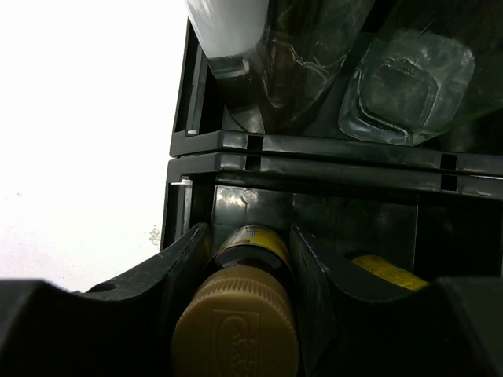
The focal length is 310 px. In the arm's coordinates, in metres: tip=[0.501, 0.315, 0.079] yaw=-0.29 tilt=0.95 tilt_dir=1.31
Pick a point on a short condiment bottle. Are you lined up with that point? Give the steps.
Short condiment bottle: pixel (236, 325)
Spot straight below the gripper: (248, 230)
Error right in the image ≈ 0.002 m
Error up in the image ≈ -0.018 m
Image right, in the arm's axes = (cos(yaw), sin(yaw)) = (cos(-0.29), sin(-0.29)) = (0.958, -0.286)
Image up, in the arm's axes = (-sin(yaw), cos(yaw)) = (0.286, 0.958)
Move = error right · image right + error up · image up = 0.002 · (0.958, -0.286) + (-0.018) · (0.286, 0.958) = (-0.003, -0.018) m
New position = tip + move = (0.501, 0.315) + (-0.003, -0.018) = (0.498, 0.297) m
Length of the move = √((-0.003)² + (-0.018)²) = 0.018 m
Lined up (within 0.02 m)? 0.018 < 0.02, so yes
